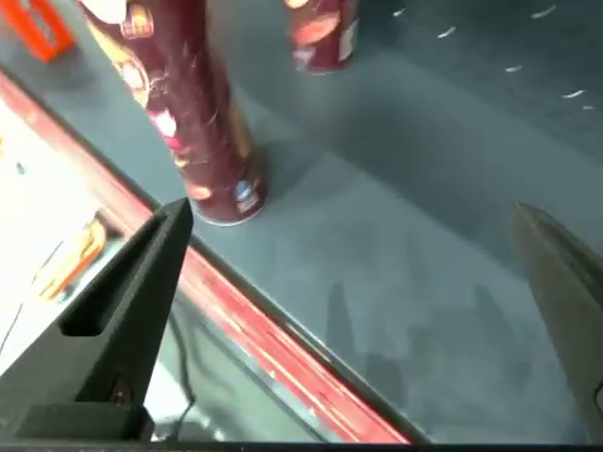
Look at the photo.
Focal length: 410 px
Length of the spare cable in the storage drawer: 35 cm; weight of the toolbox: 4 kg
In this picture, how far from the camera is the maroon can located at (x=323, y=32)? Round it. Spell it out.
Thirty-eight centimetres

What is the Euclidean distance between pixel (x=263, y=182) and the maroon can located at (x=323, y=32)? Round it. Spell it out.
Fifteen centimetres

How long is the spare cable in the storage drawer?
35 cm

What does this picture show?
A gripper's two dark jaws are over a dark grey surface with a red edge, where two maroon cylindrical containers stand and a bright orange-red object lies in the corner.

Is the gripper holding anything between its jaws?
No, nothing

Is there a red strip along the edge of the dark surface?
Yes, there is

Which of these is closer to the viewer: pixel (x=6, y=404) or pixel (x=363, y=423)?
Pixel (x=6, y=404)

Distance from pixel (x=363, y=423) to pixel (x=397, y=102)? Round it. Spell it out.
Thirty centimetres

